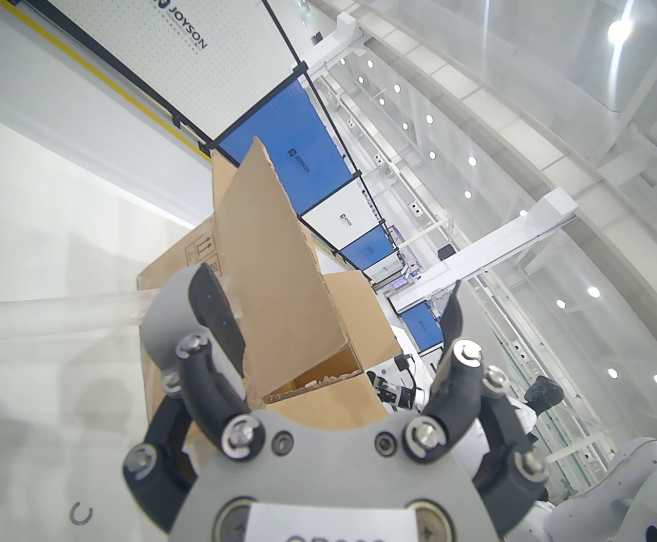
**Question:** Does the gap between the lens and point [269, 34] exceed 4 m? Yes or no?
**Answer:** no

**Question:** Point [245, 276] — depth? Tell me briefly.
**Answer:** Somewhere near 0.22 m.

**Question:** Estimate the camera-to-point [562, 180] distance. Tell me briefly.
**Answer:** 4.09 m or so.

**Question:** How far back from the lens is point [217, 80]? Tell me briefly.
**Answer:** Roughly 1.82 m.

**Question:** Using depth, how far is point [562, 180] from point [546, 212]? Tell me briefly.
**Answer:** Roughly 0.69 m in a straight line.

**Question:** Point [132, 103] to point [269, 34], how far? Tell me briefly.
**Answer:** Best guess: 1.09 m.

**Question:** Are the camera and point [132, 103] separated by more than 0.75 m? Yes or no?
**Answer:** yes

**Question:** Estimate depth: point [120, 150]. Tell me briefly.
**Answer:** It's roughly 1.32 m from the lens.

